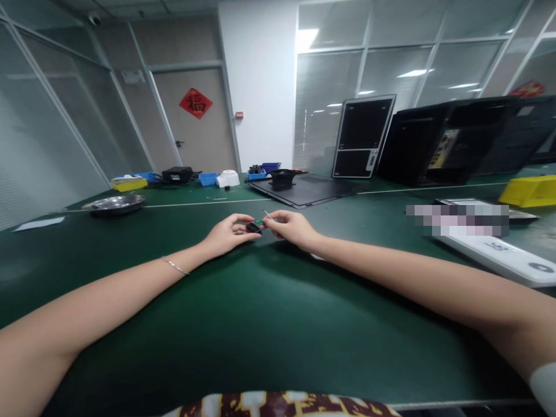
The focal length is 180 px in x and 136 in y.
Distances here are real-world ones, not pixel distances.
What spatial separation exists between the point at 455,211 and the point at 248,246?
51.4cm

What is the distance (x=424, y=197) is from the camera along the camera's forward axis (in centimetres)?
67.6

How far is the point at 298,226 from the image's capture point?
13.17 inches

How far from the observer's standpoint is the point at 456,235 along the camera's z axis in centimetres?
37.9

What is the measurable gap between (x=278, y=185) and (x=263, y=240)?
1.441 ft

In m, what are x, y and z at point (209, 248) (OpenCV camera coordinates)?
(-0.119, 0.091, 0.298)

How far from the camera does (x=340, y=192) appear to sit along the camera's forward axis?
2.415 ft

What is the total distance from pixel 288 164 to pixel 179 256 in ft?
9.165

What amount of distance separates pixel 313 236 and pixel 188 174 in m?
0.991

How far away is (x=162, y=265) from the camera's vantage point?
0.252m

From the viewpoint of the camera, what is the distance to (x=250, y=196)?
725 millimetres

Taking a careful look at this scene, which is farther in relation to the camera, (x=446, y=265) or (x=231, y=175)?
(x=231, y=175)

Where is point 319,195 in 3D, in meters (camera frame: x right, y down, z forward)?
(0.152, -0.064, 0.710)

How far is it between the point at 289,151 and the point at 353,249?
108.52 inches

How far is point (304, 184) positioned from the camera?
844 mm

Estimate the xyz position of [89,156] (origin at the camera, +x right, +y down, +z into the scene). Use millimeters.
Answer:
(-2031, -751, 1751)

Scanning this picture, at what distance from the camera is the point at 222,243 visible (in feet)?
1.046

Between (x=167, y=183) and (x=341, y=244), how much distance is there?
1.024 meters

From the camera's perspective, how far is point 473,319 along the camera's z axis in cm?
21.1
